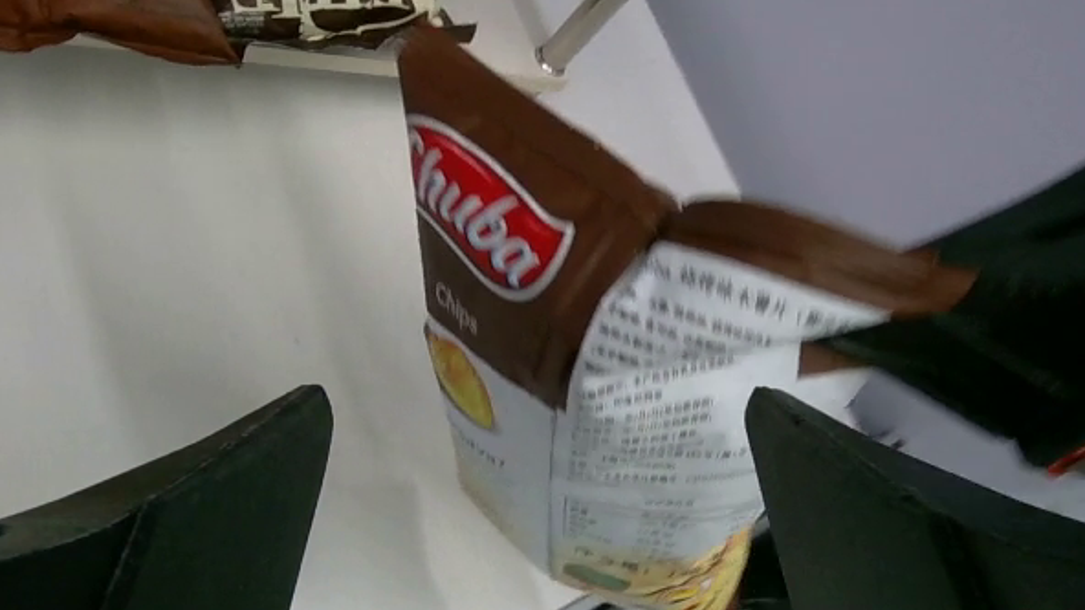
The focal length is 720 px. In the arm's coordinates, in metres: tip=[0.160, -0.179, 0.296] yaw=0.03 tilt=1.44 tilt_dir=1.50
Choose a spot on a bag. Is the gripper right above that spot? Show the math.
Bag: pixel (609, 321)
Where the gripper would land: (194, 594)
Gap right in the image ≈ 0.027 m
Gap up in the image ≈ 0.036 m
Image right, in the arm's axes = (cos(yaw), sin(yaw)) = (cos(0.03), sin(0.03)) = (1.000, 0.030)
Image up, in the arm's axes = (-sin(yaw), cos(yaw)) = (-0.030, 1.000)
Move = gap right × image right + gap up × image up = 0.027 × (1.000, 0.030) + 0.036 × (-0.030, 1.000) = (0.026, 0.037) m
Goal = tip + move = (0.160, -0.179) + (0.026, 0.037) = (0.186, -0.142) m
Distance to move = √(0.026² + 0.037²) = 0.045 m
Lined up (within 0.02 m)? 0.045 ≥ 0.02, so no
